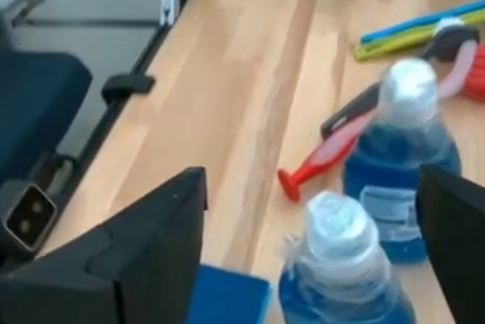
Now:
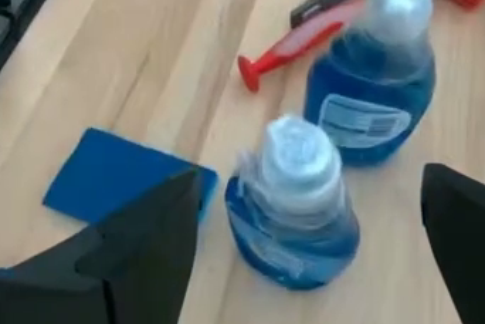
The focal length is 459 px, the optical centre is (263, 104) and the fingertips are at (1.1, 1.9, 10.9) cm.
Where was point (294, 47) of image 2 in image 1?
[328, 156]
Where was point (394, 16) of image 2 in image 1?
[405, 103]
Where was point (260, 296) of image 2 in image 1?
out of view
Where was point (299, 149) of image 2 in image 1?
[337, 217]
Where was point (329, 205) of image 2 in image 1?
[375, 276]
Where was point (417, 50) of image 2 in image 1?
[434, 133]
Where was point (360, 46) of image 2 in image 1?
[383, 136]
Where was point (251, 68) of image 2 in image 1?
[291, 180]
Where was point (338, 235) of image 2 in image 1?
[389, 309]
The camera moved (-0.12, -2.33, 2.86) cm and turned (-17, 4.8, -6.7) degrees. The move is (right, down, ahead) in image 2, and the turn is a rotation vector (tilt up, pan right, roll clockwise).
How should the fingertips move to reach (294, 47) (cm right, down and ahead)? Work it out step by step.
Same point in image 1: (328, 156)
Lens distortion: small
Without the rotation = (328, 156) rotated by (17, -4.8, 6.7) degrees = (291, 24)
Parallax in y = 24 - 47 = -23 px
Pixels from centre = 24 - 104 = -80 px
Depth = (focal length * move down - pixels from centre * move ahead) / parallax = (459 * (-2.33) - (-80) * 2.86) / (-23) = (-1069.47 - (-228.8)) / (-23) = -840.67 / (-23) = 36.6 cm
Right of the camera = (x - centre x) * depth / focal length = (294 - 263) * 36.6 / 459 = 2.5 cm
Down from the camera = (y - centre y) * depth / focal length = (47 - 104) * 36.6 / 459 = -4.5 cm
From the fingertips = (right, down, depth) - fingertips = (2.5, -4.5, 36.6) - (1.1, 1.9, 10.9) = (1.4, -6.4, 25.7) cm
Would the fingertips close on that exact spot? no
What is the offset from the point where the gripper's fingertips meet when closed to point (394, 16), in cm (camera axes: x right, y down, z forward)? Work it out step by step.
Same point in image 1: (405, 103)
Lens distortion: small
Without the rotation = (405, 103) rotated by (17, -4.8, 6.7) degrees = (376, -20)
Parallax in y = -20 - 16 = -36 px
Pixels from centre = -20 - 104 = -124 px
Depth = (focal length * move down - pixels from centre * move ahead) / parallax = (459 * (-2.33) - (-124) * 2.86) / (-36) = (-1069.47 - (-354.64)) / (-36) = -714.83 / (-36) = 19.9 cm
Right of the camera = (x - centre x) * depth / focal length = (394 - 263) * 19.9 / 459 = 5.7 cm
Down from the camera = (y - centre y) * depth / focal length = (16 - 104) * 19.9 / 459 = -3.8 cm
From the fingertips = (right, down, depth) - fingertips = (5.7, -3.8, 19.9) - (1.1, 1.9, 10.9) = (4.6, -5.7, 9.0) cm
Would the fingertips close on that exact spot? no
